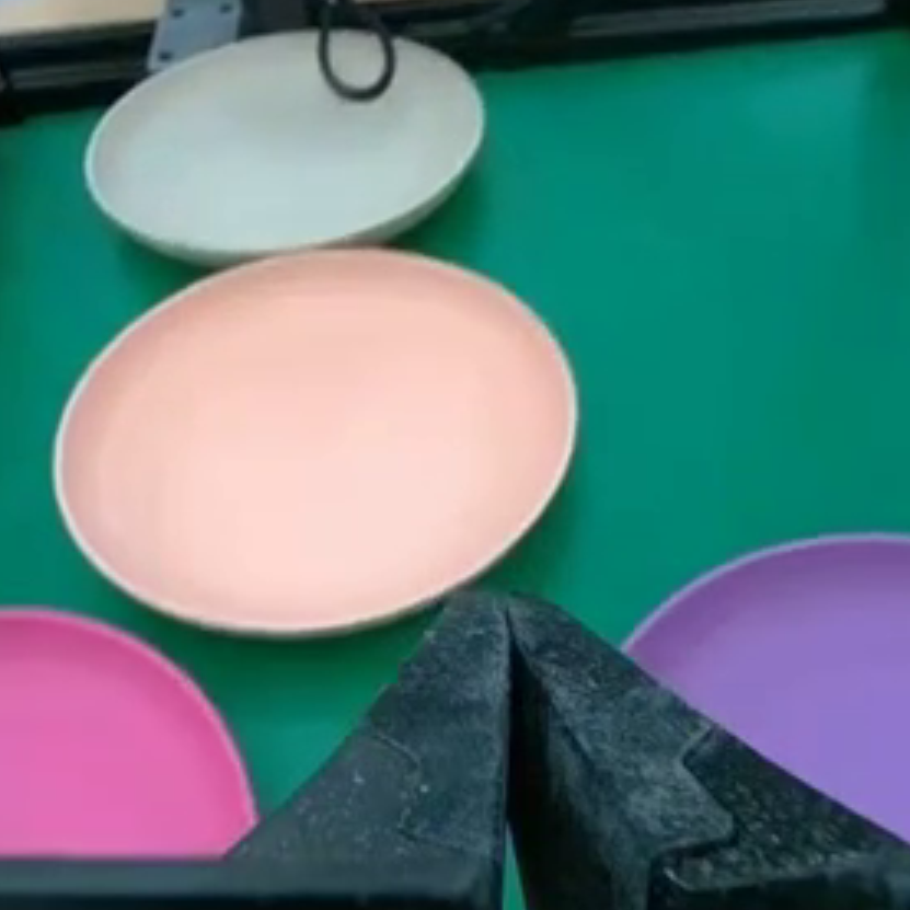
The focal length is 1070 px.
the white plate located at (x=248, y=165) distance from the beige plate located at (x=313, y=445): 0.196 m
width across the beige plate located at (x=313, y=445): 0.193 m
closest to lens, the beige plate located at (x=313, y=445) or the white plate located at (x=248, y=165): the beige plate
